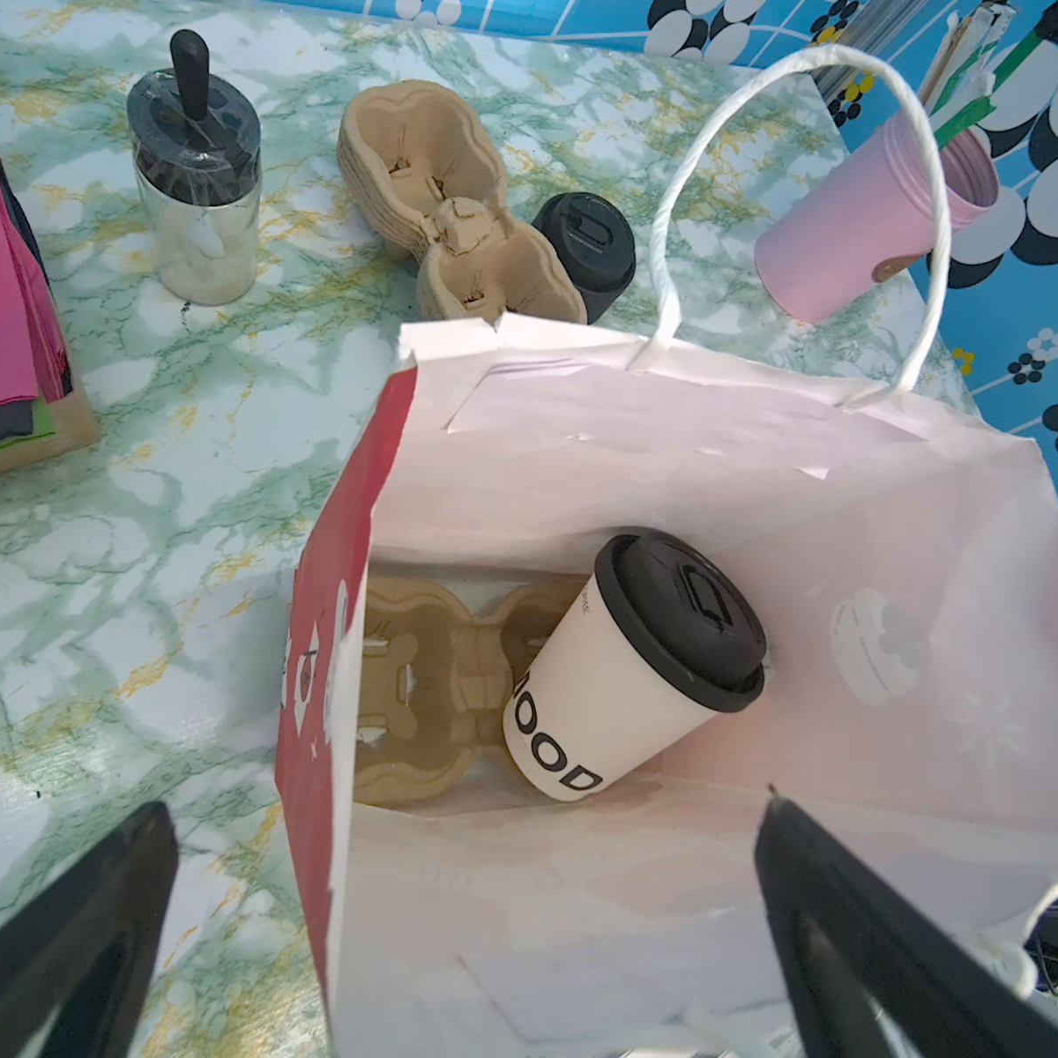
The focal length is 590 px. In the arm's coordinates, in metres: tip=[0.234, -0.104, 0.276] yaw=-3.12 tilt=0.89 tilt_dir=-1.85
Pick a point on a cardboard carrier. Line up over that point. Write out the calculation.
Cardboard carrier: pixel (423, 707)
Going straight down, the gripper lands at: (293, 765)
Error right in the image ≈ 0.071 m
Error up in the image ≈ 0.028 m
Image right, in the arm's axes = (cos(yaw), sin(yaw)) = (cos(-3.12), sin(-3.12)) = (-1.000, -0.022)
Image up, in the arm's axes = (-sin(yaw), cos(yaw)) = (0.022, -1.000)
Move = error right · image right + error up · image up = 0.071 · (-1.000, -0.022) + 0.028 · (0.022, -1.000) = (-0.070, -0.030) m
Target = tip + move = (0.234, -0.104) + (-0.070, -0.030) = (0.164, -0.134) m
Distance to move = √((-0.070)² + (-0.030)²) = 0.076 m
Lined up before the move (within 0.02 m)? 0.076 ≥ 0.02, so no
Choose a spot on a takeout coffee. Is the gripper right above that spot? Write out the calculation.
Takeout coffee: pixel (635, 667)
Going straight down, the gripper lands at: (293, 765)
Error right in the image ≈ 0.120 m
Error up in the image ≈ 0.037 m
Image right, in the arm's axes = (cos(yaw), sin(yaw)) = (cos(-3.12), sin(-3.12)) = (-1.000, -0.022)
Image up, in the arm's axes = (-sin(yaw), cos(yaw)) = (0.022, -1.000)
Move = error right · image right + error up · image up = 0.120 · (-1.000, -0.022) + 0.037 · (0.022, -1.000) = (-0.119, -0.040) m
Target = tip + move = (0.234, -0.104) + (-0.119, -0.040) = (0.115, -0.144) m
Distance to move = √((-0.119)² + (-0.040)²) = 0.126 m
Lined up (within 0.02 m)? 0.126 ≥ 0.02, so no
